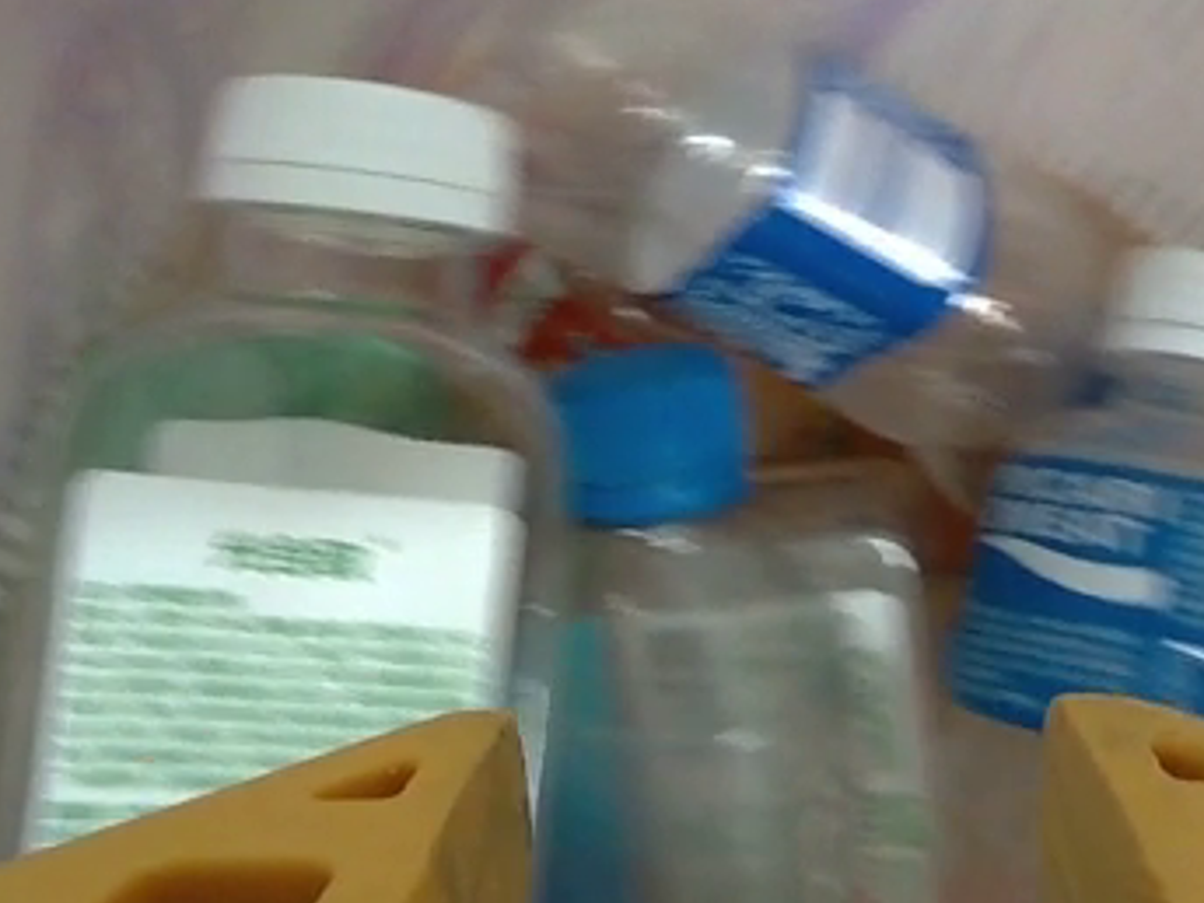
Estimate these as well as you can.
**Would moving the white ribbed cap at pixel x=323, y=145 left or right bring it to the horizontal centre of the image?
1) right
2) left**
1

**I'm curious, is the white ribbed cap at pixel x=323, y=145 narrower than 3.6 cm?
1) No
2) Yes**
2

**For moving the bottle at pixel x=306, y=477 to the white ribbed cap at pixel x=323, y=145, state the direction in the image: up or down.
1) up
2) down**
1

